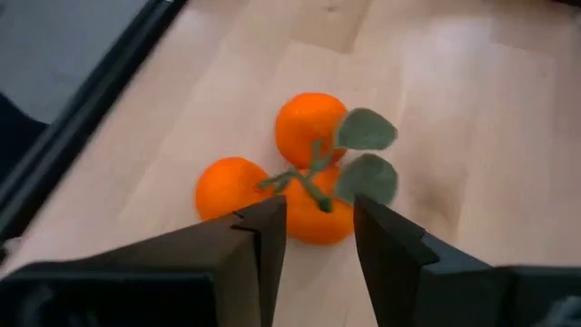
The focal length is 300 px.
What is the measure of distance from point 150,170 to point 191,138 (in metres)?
0.032

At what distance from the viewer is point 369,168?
146 mm

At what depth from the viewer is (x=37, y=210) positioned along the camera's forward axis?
0.176 m

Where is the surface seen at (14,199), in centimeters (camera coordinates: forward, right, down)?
(17.3, -16.4, 2.1)

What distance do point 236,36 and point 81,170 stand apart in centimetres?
14.3

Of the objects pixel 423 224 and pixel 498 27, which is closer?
pixel 423 224

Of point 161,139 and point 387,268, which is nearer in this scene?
point 387,268

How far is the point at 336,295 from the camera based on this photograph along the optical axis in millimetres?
154

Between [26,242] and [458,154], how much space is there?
10.39 inches

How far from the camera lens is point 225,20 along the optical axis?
23.2 centimetres

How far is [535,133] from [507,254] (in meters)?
0.084

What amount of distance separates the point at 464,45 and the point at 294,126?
0.521ft

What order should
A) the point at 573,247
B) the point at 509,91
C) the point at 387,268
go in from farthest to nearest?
1. the point at 509,91
2. the point at 573,247
3. the point at 387,268

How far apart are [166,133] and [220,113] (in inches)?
1.47

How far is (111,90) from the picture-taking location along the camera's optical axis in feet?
0.669

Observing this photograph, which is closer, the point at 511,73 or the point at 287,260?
the point at 287,260

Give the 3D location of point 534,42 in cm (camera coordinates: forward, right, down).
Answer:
(21.6, 18.2, -9.0)

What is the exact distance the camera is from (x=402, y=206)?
0.562 ft

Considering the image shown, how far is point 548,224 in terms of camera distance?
0.543 ft

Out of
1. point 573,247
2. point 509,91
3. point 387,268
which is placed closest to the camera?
point 387,268

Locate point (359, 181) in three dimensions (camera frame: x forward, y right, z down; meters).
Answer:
(0.143, 0.034, 0.008)

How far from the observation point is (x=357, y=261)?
160mm

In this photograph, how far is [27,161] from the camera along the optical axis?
181 mm
